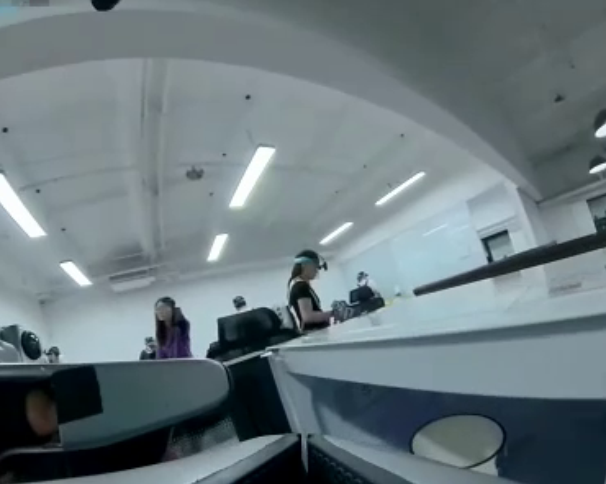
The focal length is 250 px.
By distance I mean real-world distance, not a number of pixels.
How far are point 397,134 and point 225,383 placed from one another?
4637mm

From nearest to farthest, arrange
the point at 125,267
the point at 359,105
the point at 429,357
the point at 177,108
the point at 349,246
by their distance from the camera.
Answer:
the point at 429,357 → the point at 177,108 → the point at 359,105 → the point at 125,267 → the point at 349,246

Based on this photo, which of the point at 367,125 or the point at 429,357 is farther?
the point at 367,125

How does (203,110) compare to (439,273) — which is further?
(439,273)

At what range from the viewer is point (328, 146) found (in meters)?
3.985

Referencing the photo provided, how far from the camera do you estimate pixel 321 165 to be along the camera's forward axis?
443.3 cm

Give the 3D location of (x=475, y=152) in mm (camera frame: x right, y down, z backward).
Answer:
(1748, -1017, -2299)

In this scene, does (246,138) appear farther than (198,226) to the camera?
No

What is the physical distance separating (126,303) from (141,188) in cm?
272.0

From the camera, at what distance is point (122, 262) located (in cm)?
451.1

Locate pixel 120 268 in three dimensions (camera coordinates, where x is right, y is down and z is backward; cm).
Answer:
(-371.2, 36.3, -444.7)

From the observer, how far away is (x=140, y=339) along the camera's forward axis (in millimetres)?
4243

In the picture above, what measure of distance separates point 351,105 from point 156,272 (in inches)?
182.50

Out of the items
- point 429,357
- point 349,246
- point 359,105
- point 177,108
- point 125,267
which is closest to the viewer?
point 429,357

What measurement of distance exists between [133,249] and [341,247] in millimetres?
4670

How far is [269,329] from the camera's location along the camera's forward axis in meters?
1.195

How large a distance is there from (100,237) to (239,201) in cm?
269.0

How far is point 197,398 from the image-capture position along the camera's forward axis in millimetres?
83

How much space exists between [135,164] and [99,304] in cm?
336.6

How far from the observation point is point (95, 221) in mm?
3346

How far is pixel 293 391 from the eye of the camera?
9.51 inches

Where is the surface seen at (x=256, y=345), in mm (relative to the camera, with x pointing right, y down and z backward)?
(-235, 500, -1124)

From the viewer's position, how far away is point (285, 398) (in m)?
0.241
